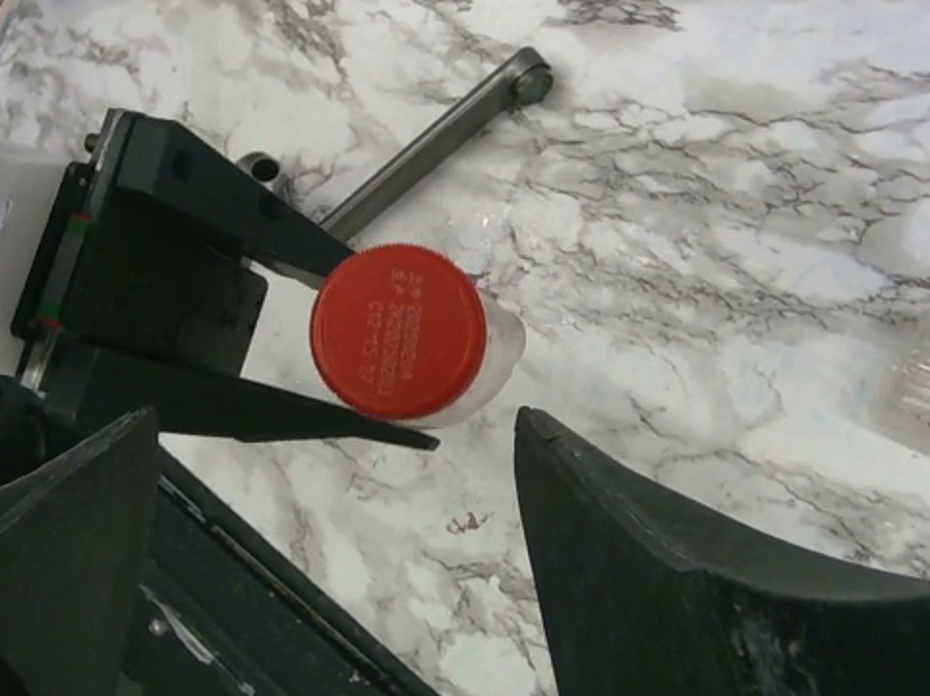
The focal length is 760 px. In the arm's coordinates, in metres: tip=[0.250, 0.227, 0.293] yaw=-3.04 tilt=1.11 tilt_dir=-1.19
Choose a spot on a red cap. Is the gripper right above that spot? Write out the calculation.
Red cap: pixel (397, 333)
Spot straight below the gripper: (379, 427)
Error right in the image ≈ 0.006 m
Error up in the image ≈ 0.019 m
Image right, in the arm's axes = (cos(yaw), sin(yaw)) = (cos(-3.04), sin(-3.04)) = (-0.995, -0.101)
Image up, in the arm's axes = (-sin(yaw), cos(yaw)) = (0.101, -0.995)
Move = error right * image right + error up * image up = 0.006 * (-0.995, -0.101) + 0.019 * (0.101, -0.995) = (-0.004, -0.020) m
Goal = tip + move = (0.250, 0.227) + (-0.004, -0.020) = (0.246, 0.207) m
Distance to move = sqrt((-0.004)^2 + (-0.020)^2) = 0.02040 m
Lined up (within 0.02 m)? 0.02040 >= 0.02, so no
